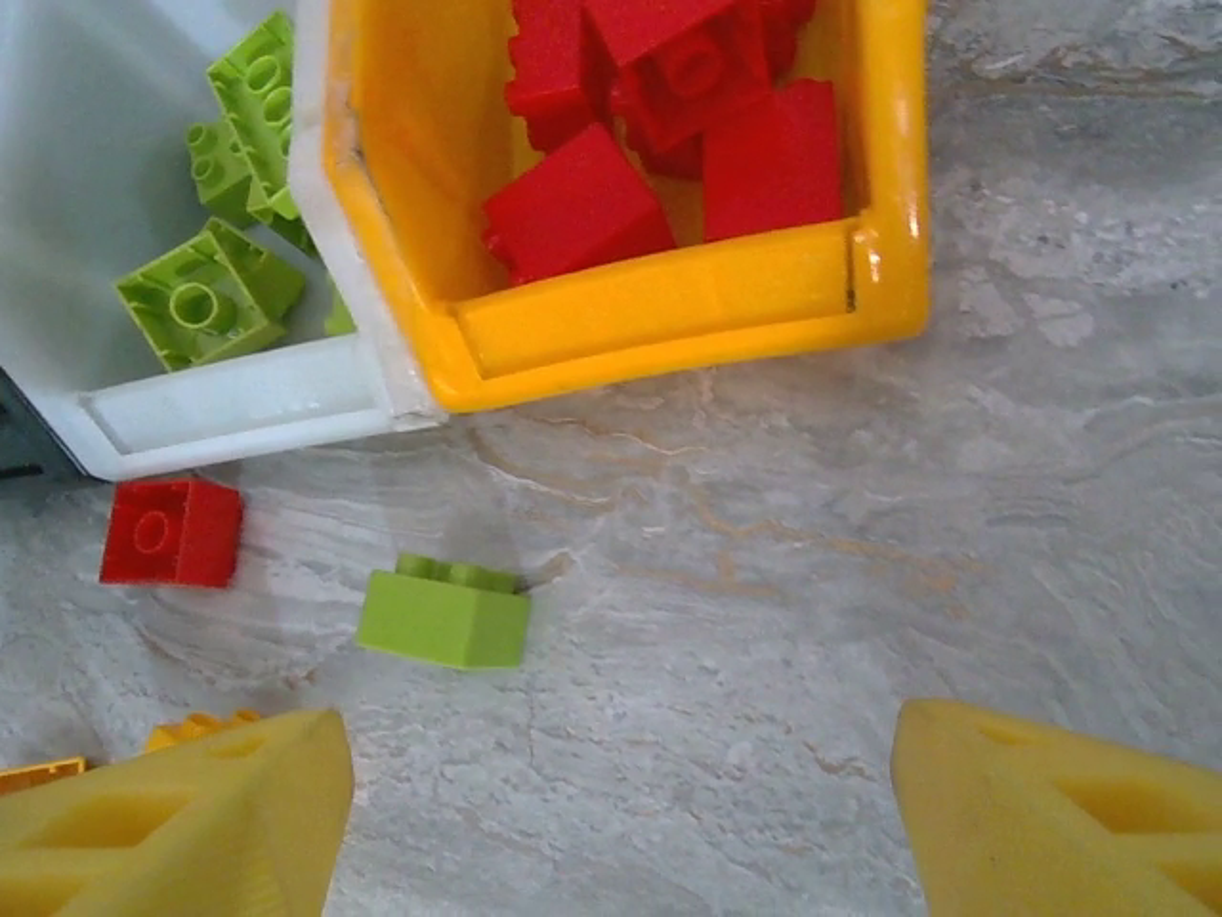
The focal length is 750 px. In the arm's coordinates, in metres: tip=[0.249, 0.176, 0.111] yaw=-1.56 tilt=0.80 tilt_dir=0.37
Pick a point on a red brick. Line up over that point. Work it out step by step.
Red brick: pixel (172, 533)
Where the gripper would land: (757, 714)
Error right in the image: about -0.168 m
Error up in the image: about 0.053 m
Image right, in the arm's axes = (cos(yaw), sin(yaw)) = (cos(-1.56), sin(-1.56)) = (0.011, -1.000)
Image up, in the arm's axes = (-sin(yaw), cos(yaw)) = (1.000, 0.011)
Move = error right * image right + error up * image up = -0.168 * (0.011, -1.000) + 0.053 * (1.000, 0.011) = (0.051, 0.169) m
Target = tip + move = (0.249, 0.176) + (0.051, 0.169) = (0.300, 0.345) m
Distance to move = sqrt(0.051^2 + 0.169^2) = 0.177 m
Lined up already (within 0.02 m)? 0.177 >= 0.02, so no
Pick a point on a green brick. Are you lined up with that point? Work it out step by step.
Green brick: pixel (443, 614)
Where the gripper would land: (757, 714)
Error right in the image: about -0.067 m
Error up in the image: about 0.024 m
Image right, in the arm's axes = (cos(yaw), sin(yaw)) = (cos(-1.56), sin(-1.56)) = (0.011, -1.000)
Image up, in the arm's axes = (-sin(yaw), cos(yaw)) = (1.000, 0.011)
Move = error right * image right + error up * image up = -0.067 * (0.011, -1.000) + 0.024 * (1.000, 0.011) = (0.023, 0.067) m
Target = tip + move = (0.249, 0.176) + (0.023, 0.067) = (0.272, 0.243) m
Distance to move = sqrt(0.023^2 + 0.067^2) = 0.071 m
Lined up (within 0.02 m)? 0.071 >= 0.02, so no
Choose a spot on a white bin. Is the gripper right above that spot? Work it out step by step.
White bin: pixel (231, 426)
Where the gripper would land: (757, 714)
Error right in the image: about -0.134 m
Error up in the image: about 0.078 m
Image right, in the arm's axes = (cos(yaw), sin(yaw)) = (cos(-1.56), sin(-1.56)) = (0.011, -1.000)
Image up, in the arm's axes = (-sin(yaw), cos(yaw)) = (1.000, 0.011)
Move = error right * image right + error up * image up = -0.134 * (0.011, -1.000) + 0.078 * (1.000, 0.011) = (0.077, 0.135) m
Target = tip + move = (0.249, 0.176) + (0.077, 0.135) = (0.326, 0.311) m
Distance to move = sqrt(0.077^2 + 0.135^2) = 0.155 m
Lined up (within 0.02 m)? 0.155 >= 0.02, so no
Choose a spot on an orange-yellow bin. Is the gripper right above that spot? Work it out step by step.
Orange-yellow bin: pixel (652, 316)
Where the gripper would land: (757, 714)
Error right in the image: about -0.010 m
Error up in the image: about 0.087 m
Image right, in the arm's axes = (cos(yaw), sin(yaw)) = (cos(-1.56), sin(-1.56)) = (0.011, -1.000)
Image up, in the arm's axes = (-sin(yaw), cos(yaw)) = (1.000, 0.011)
Move = error right * image right + error up * image up = -0.010 * (0.011, -1.000) + 0.087 * (1.000, 0.011) = (0.087, 0.011) m
Target = tip + move = (0.249, 0.176) + (0.087, 0.011) = (0.336, 0.187) m
Distance to move = sqrt(0.087^2 + 0.011^2) = 0.088 m
Lined up (within 0.02 m)? 0.088 >= 0.02, so no
